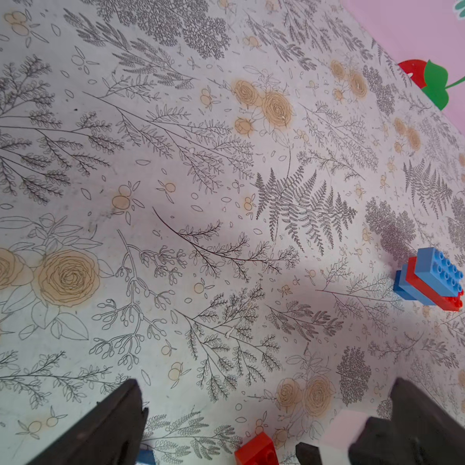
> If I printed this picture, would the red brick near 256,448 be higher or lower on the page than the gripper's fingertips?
Lower
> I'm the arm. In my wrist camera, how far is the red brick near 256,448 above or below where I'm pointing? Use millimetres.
Down by 169 mm
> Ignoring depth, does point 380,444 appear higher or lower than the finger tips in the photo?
Lower
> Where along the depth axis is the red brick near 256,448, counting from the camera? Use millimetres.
230 mm
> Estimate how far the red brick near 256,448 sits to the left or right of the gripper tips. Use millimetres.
Left by 13 mm
